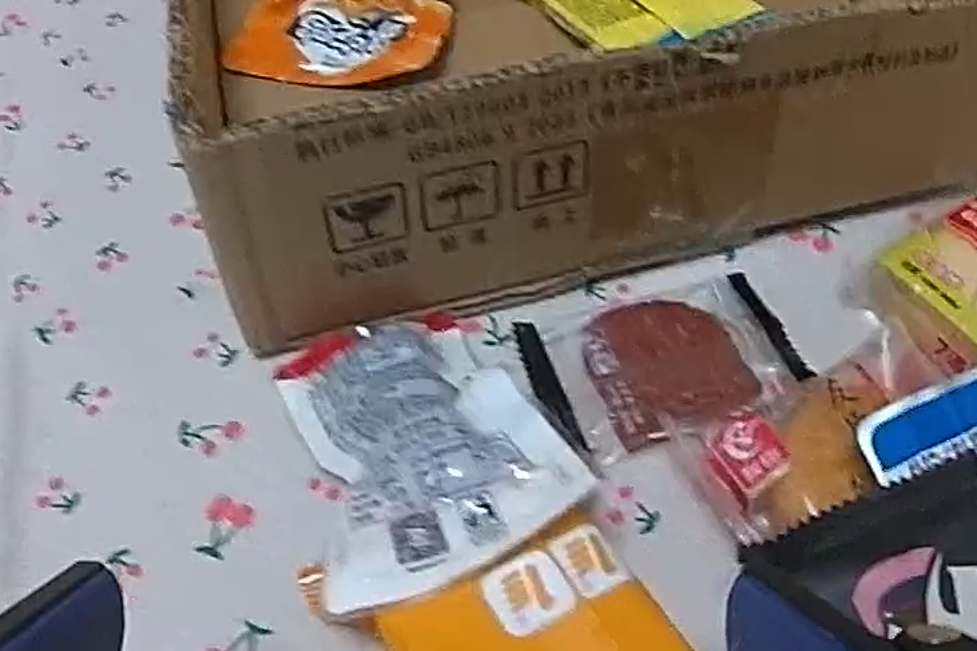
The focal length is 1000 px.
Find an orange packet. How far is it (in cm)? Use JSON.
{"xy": [321, 30], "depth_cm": 33.6}
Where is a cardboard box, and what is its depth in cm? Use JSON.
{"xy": [529, 167], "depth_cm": 24.5}
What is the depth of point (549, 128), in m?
0.24
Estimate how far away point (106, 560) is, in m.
0.23
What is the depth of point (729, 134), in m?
0.25
